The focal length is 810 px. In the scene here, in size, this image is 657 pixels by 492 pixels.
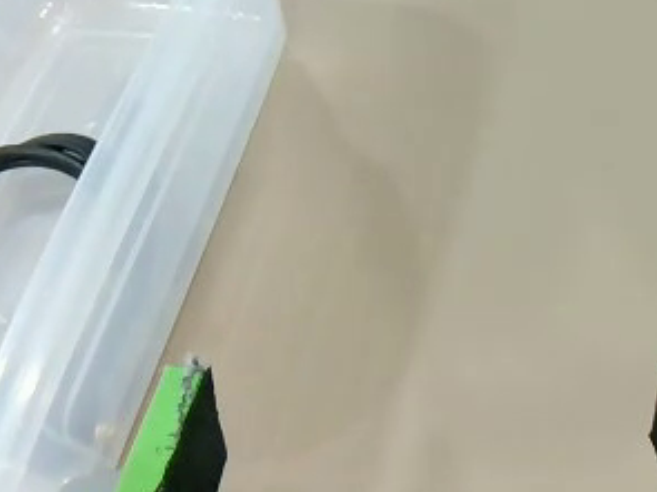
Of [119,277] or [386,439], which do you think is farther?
[386,439]

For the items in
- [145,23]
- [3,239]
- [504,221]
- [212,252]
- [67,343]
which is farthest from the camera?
[145,23]

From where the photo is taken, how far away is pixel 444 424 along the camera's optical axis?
321 mm

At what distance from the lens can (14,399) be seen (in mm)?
249

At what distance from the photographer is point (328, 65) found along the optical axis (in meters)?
0.412

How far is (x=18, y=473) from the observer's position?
0.848 ft

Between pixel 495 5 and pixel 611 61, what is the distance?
70mm

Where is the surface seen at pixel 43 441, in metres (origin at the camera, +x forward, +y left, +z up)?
(0.276, 0.104, -0.071)

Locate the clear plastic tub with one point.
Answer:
[208,105]

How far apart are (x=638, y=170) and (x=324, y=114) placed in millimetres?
156

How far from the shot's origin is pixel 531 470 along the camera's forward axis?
0.304m

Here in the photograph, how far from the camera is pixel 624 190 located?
0.342 m

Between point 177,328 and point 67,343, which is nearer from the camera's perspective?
point 67,343

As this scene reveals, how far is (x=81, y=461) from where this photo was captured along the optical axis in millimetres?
314

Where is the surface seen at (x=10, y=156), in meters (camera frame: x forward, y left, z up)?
(0.396, 0.166, 0.043)

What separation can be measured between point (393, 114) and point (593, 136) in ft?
0.321

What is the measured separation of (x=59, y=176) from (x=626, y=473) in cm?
31.5

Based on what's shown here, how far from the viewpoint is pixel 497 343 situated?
1.080 feet
